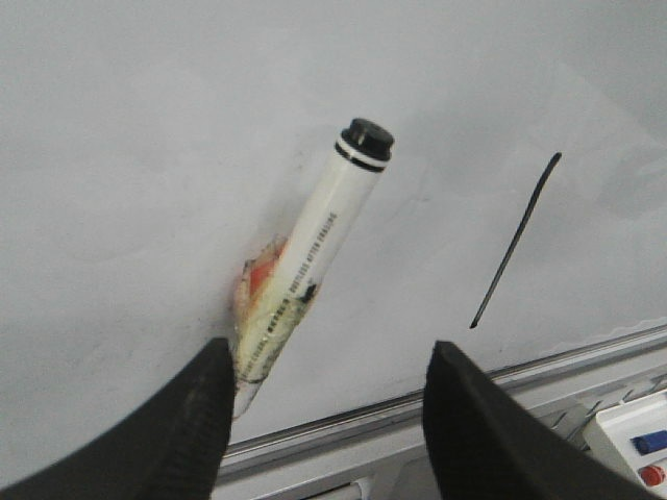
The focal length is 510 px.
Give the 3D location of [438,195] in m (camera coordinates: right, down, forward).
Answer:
(0.039, -0.013, 0.191)

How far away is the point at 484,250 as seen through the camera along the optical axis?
0.22m

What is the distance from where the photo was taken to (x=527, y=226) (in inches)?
8.87

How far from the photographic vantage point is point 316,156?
0.16 m

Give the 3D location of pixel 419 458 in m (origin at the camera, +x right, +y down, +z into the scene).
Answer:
(0.059, 0.158, 0.357)

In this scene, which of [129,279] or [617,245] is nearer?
[129,279]

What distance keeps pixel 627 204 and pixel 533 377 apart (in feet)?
0.43

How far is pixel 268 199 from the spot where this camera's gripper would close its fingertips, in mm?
66

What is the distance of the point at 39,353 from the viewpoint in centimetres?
16.5

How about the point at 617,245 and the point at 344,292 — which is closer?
the point at 344,292

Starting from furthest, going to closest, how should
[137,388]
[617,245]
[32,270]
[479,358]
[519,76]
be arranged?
[479,358] > [617,245] > [137,388] > [519,76] > [32,270]

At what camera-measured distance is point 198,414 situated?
0.08 metres

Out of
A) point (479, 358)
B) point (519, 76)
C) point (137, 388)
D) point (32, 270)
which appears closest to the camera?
point (32, 270)

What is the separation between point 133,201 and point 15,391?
0.274 feet

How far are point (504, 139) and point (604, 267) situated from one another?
0.13 metres

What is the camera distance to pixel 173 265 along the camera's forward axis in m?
0.16

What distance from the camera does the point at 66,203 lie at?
137mm

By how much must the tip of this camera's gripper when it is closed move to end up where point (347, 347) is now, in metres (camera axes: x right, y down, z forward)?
(0.006, 0.020, 0.113)

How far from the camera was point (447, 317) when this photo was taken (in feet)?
0.81

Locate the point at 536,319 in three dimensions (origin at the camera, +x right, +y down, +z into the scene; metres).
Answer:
(0.110, 0.049, 0.283)

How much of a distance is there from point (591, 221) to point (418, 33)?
0.478 feet

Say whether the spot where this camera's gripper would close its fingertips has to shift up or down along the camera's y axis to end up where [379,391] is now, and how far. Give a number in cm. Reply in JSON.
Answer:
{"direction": "down", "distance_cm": 5.0}

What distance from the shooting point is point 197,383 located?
0.09 metres

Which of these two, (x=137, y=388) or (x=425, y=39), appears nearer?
(x=425, y=39)

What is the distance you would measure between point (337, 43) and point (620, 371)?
14.63 inches

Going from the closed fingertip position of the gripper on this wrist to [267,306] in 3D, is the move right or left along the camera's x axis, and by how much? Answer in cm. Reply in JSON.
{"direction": "left", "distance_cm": 2.0}

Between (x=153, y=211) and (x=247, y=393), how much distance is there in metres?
0.07
